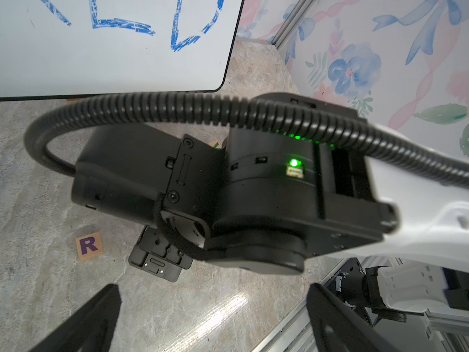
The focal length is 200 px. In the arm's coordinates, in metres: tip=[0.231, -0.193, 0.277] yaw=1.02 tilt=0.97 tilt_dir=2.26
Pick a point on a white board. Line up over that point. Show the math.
White board: pixel (24, 49)
Where the gripper would land: (144, 280)
Offset right in the picture: about -0.195 m
Offset up in the picture: about 0.254 m
Picture right, in the arm's axes = (cos(yaw), sin(yaw)) = (cos(1.02), sin(1.02)) = (0.523, 0.852)
Picture up, in the arm's axes = (-sin(yaw), cos(yaw)) = (-0.852, 0.523)
Move = offset right * picture right + offset up * picture up = -0.195 * (0.523, 0.852) + 0.254 * (-0.852, 0.523) = (-0.318, -0.033) m
New position = tip + move = (0.231, -0.193) + (-0.318, -0.033) = (-0.087, -0.226) m
Length of the move = sqrt((-0.318)^2 + (-0.033)^2) = 0.320 m
Lined up to begin with (within 0.02 m)? 0.320 >= 0.02, so no
